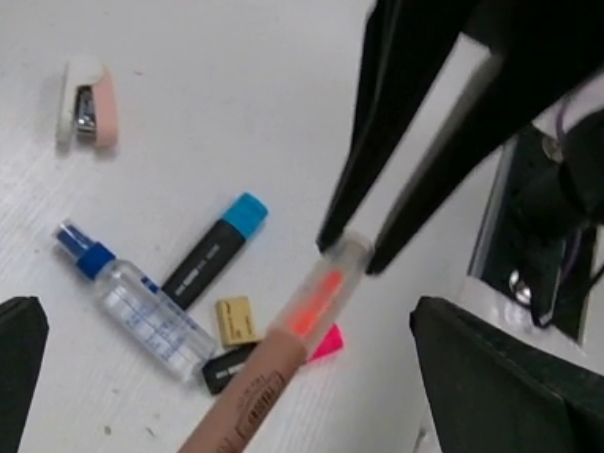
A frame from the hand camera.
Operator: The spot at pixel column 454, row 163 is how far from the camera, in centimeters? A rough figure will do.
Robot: 15 cm
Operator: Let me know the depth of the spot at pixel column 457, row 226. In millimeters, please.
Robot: 565 mm
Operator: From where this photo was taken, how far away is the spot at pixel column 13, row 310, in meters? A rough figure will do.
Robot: 0.13 m
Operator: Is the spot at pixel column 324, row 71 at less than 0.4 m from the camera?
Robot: no
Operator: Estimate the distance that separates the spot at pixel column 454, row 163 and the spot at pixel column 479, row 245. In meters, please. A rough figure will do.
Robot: 0.43 m
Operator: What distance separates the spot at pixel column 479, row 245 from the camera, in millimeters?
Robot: 565 mm
